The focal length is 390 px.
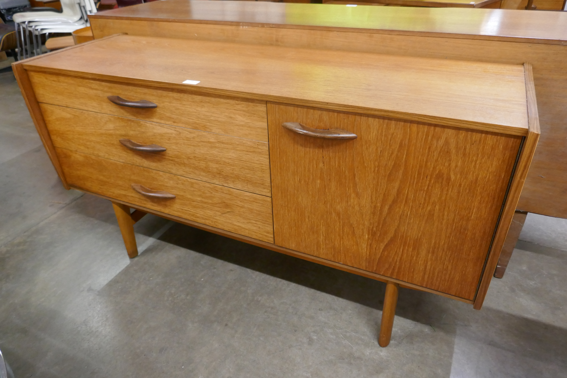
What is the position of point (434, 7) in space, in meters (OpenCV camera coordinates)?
(0.52, -0.62, 1.32)

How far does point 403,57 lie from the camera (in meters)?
1.03

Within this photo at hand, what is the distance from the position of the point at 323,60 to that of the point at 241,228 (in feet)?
1.67

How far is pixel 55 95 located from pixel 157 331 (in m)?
0.77

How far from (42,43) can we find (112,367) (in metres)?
4.21

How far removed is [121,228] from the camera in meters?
1.41

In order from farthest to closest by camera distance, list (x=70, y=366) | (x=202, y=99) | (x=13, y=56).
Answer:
(x=13, y=56) → (x=70, y=366) → (x=202, y=99)

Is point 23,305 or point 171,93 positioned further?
point 23,305

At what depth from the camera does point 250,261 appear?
4.75 ft

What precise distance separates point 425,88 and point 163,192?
30.2 inches

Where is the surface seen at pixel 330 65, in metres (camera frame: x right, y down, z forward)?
(0.12, -0.31, 0.99)

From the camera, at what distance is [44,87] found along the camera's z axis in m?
1.13

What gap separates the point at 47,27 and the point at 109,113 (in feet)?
8.83

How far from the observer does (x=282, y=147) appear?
2.89 ft

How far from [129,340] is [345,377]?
0.65 m

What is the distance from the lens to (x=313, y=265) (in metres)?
1.43

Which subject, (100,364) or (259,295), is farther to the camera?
(259,295)

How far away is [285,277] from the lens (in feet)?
4.50

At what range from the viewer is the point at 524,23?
107 centimetres

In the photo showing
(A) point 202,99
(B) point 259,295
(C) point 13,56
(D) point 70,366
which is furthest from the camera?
(C) point 13,56

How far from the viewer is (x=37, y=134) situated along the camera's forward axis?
8.22 ft

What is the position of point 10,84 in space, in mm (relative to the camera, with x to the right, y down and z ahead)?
(-2277, -873, 3225)

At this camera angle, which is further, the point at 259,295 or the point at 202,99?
the point at 259,295
